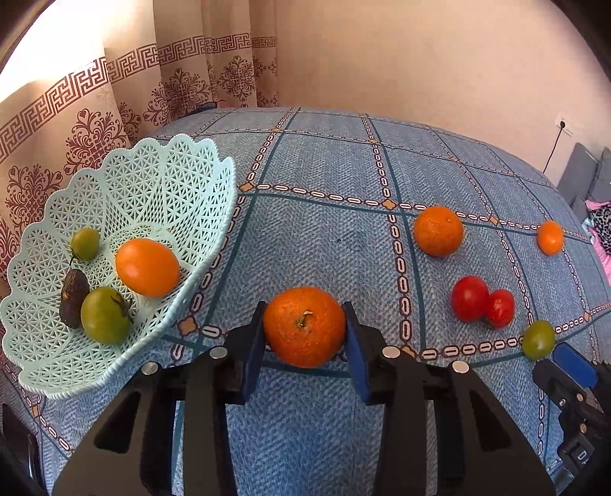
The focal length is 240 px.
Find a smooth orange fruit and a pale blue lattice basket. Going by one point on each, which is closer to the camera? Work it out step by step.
Smooth orange fruit: pixel (304, 321), depth: about 9.4 cm
Pale blue lattice basket: pixel (175, 195), depth: about 17.2 cm
Compare the depths: 9.4 < 17.2
Answer: smooth orange fruit
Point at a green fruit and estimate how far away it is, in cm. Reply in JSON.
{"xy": [105, 316], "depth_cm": 9.0}
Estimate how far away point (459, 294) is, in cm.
12.1
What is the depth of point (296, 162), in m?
0.227
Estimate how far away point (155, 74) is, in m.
0.279
